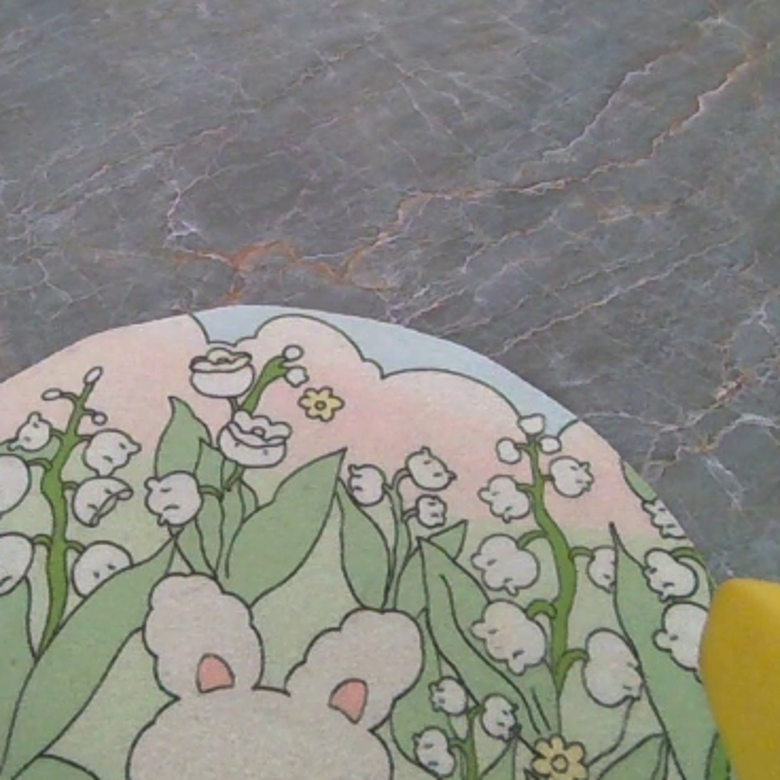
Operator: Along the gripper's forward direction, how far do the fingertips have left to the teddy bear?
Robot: 2.5 cm
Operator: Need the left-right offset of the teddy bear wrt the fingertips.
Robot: 0.9 cm to the left
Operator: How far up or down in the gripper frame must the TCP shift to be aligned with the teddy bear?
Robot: 5.7 cm down
